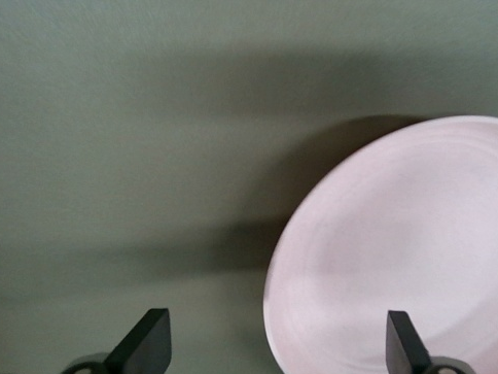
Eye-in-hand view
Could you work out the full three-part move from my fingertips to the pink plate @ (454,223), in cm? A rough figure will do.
11 right, 3 up, 9 forward
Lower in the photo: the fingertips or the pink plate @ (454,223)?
the fingertips
